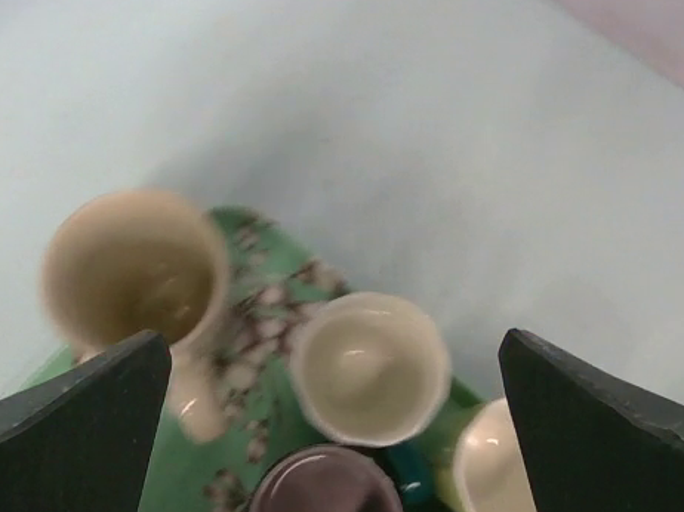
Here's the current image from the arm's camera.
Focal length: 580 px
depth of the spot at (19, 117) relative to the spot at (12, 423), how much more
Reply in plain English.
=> By about 0.38 meters.
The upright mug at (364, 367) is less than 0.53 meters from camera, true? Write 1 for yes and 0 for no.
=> 1
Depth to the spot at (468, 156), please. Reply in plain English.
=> Roughly 0.49 meters from the viewpoint.
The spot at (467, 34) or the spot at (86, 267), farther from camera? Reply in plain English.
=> The spot at (467, 34) sits farther back.
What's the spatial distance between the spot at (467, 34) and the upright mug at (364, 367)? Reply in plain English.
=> About 0.33 meters, straight-line.
